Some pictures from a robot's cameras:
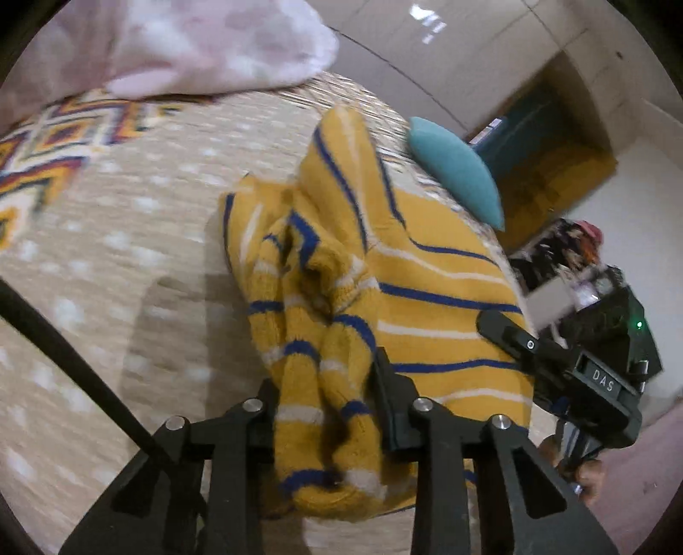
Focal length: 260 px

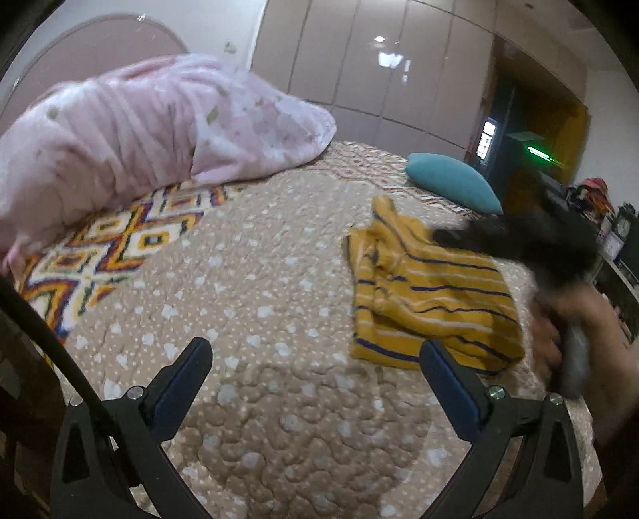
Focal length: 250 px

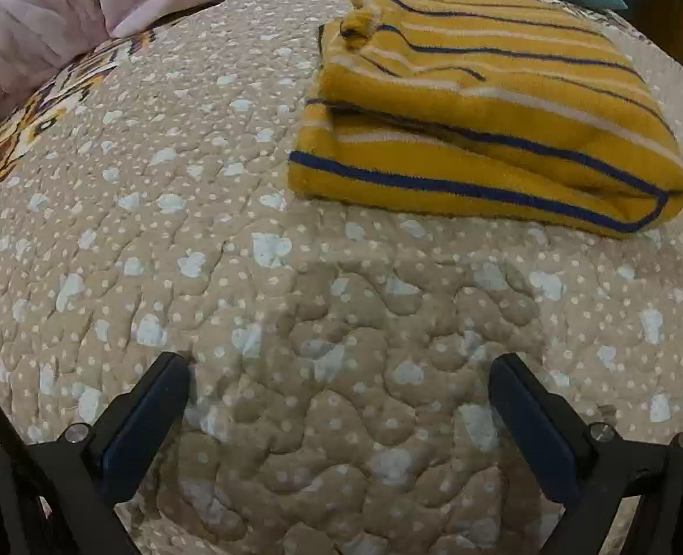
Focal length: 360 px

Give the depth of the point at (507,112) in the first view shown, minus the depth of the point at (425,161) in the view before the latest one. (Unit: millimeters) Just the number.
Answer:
1288
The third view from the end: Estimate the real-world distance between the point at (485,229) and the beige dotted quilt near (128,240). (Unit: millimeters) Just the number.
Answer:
940
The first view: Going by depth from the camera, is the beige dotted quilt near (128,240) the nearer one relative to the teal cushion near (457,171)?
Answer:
yes
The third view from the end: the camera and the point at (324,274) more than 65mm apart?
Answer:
yes
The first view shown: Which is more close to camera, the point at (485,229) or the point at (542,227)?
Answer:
point at (485,229)
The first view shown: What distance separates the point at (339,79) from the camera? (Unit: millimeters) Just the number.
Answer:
883
